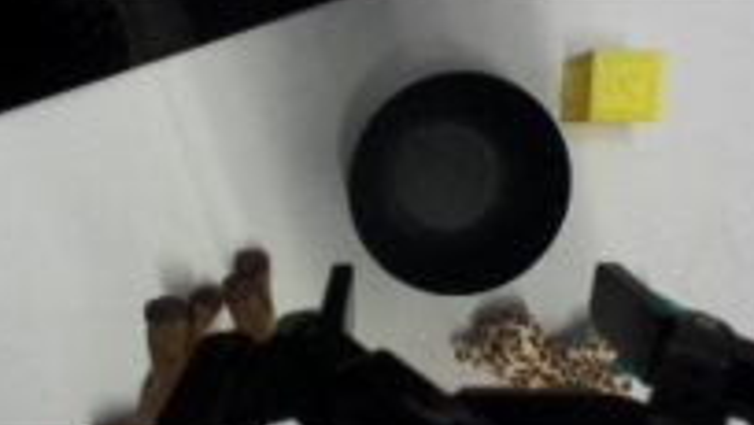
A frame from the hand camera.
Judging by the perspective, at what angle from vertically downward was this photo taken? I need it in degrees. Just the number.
9
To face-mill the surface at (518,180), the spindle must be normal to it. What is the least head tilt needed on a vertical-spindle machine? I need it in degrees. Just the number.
53
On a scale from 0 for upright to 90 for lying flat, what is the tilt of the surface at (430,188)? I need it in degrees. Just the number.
89
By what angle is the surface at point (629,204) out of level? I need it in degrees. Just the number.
0
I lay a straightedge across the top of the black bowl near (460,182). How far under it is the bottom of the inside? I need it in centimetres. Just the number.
5.6
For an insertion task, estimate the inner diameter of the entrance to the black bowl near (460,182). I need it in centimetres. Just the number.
16.6
